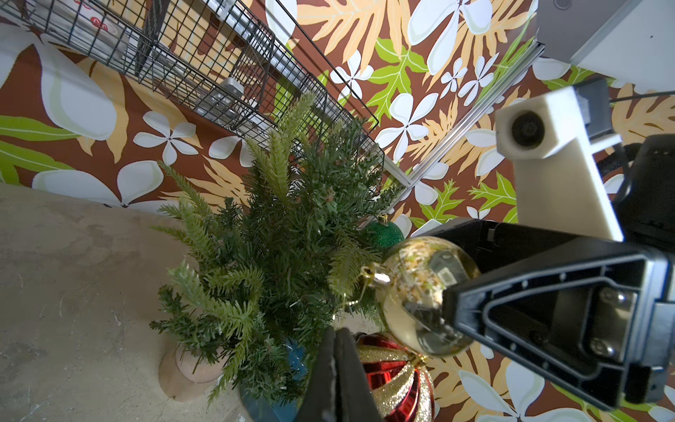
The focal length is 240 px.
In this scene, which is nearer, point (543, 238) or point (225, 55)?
point (543, 238)

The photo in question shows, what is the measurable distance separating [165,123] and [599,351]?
1.809ft

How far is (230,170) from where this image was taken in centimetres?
52.8

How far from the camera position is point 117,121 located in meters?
0.38

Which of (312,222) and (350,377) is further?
(312,222)

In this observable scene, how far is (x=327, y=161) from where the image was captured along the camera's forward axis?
0.656ft

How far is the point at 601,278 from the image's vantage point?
101 mm

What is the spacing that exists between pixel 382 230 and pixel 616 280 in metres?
0.19

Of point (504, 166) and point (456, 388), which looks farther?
point (504, 166)

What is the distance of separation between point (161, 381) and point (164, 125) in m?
0.37

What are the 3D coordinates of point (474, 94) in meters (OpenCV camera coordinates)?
(0.452, -0.349, 0.768)

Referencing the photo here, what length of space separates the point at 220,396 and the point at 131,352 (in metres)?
0.13

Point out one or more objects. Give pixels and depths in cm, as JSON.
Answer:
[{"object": "green glitter ball", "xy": [383, 236], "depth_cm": 28.1}, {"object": "shiny gold ball", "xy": [419, 296], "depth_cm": 11.7}]

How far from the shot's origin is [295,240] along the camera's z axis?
19.8 centimetres

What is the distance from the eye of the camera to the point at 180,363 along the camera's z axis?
30.1 cm

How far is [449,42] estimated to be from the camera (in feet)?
1.91

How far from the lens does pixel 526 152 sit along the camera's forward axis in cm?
14.5

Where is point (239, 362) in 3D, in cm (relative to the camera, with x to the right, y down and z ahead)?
(-7.7, 11.6, 19.0)
